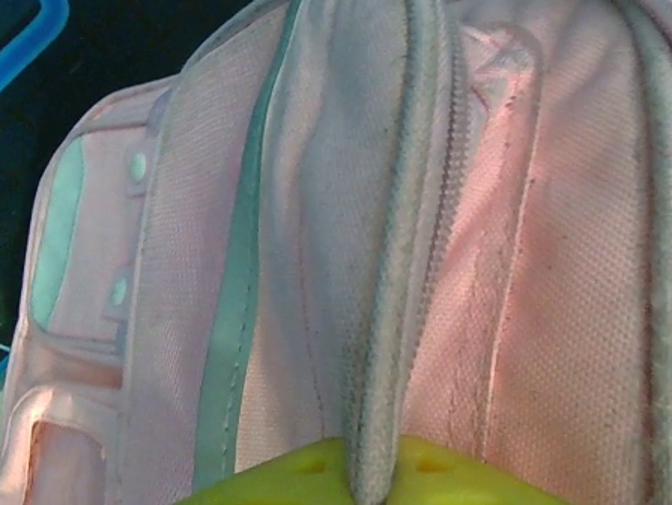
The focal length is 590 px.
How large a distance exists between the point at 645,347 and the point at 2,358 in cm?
53.7

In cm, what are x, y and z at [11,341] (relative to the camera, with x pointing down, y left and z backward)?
(7.5, 27.2, -49.9)

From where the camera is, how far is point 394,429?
7.6cm

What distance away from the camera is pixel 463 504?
69 mm

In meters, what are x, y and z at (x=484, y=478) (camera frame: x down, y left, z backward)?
(0.029, -0.019, -0.075)

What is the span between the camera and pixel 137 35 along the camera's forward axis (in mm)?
443

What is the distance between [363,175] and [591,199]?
3.7 centimetres

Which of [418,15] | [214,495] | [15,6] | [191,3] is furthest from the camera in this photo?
[191,3]

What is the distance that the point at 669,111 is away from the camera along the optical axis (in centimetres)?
8.8

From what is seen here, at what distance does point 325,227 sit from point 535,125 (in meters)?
0.042

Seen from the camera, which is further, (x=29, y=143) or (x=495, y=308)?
(x=29, y=143)

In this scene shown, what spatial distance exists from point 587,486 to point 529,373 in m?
0.018

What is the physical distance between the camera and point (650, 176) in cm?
8.7

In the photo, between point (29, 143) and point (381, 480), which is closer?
point (381, 480)

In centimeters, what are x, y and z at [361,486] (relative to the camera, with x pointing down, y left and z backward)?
(2.9, -0.3, -7.2)

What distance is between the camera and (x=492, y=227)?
99 mm

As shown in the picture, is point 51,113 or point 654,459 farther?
point 51,113

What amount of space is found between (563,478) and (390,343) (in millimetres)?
34

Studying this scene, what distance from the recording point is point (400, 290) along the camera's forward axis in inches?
3.16

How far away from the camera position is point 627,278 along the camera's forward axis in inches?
3.35

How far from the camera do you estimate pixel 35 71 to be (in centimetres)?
40.9

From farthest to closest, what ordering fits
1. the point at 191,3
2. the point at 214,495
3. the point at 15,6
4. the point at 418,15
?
the point at 191,3 > the point at 15,6 > the point at 418,15 > the point at 214,495

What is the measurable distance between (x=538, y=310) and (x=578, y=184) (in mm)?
22
